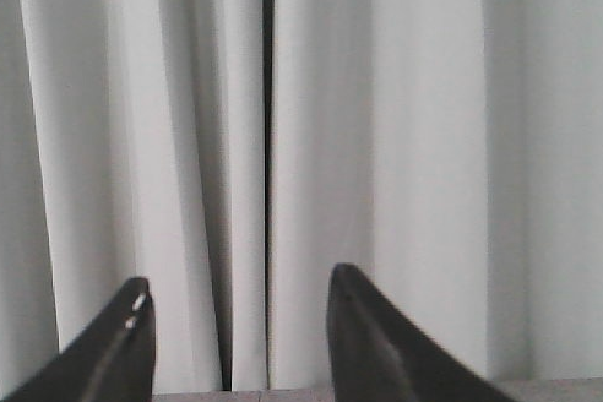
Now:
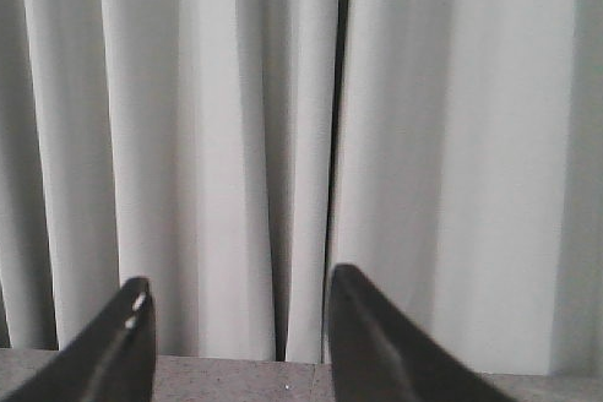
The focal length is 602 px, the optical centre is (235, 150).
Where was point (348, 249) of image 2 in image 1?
[287, 269]
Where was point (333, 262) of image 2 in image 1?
[273, 278]
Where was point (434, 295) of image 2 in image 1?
hidden
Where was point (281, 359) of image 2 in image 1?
[227, 389]
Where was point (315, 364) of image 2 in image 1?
[261, 391]
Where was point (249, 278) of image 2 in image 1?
[190, 307]
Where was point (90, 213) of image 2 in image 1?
[22, 252]
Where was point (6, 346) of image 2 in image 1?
out of view
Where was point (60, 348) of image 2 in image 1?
out of view
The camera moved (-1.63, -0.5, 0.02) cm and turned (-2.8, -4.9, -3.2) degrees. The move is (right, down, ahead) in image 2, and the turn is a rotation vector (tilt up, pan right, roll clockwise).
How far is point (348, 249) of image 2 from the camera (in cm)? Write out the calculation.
Same point in image 1: (287, 269)
Lens distortion: small
Corrected for the turn = (287, 269) rotated by (2.8, 4.9, 3.2) degrees = (333, 244)
Disparity in x = 333 - 348 = -15 px
Pixels from centre = 333 - 235 = 98 px
Depth = (focal length * move right - pixels from centre * move ahead) / disparity = (602 * (-1.63) - 98 * 0.02) / (-15) = (-981.26 - 1.96) / (-15) = -983.22 / (-15) = 65.5 cm
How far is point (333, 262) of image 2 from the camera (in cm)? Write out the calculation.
Same point in image 1: (273, 278)
Lens distortion: small
Corrected for the turn = (273, 278) rotated by (2.8, 4.9, 3.2) degrees = (318, 252)
Disparity in x = 318 - 333 = -15 px
Pixels from centre = 318 - 235 = 83 px
Depth = (focal length * move right - pixels from centre * move ahead) / disparity = (602 * (-1.63) - 83 * 0.02) / (-15) = (-981.26 - 1.66) / (-15) = -982.92 / (-15) = 65.5 cm
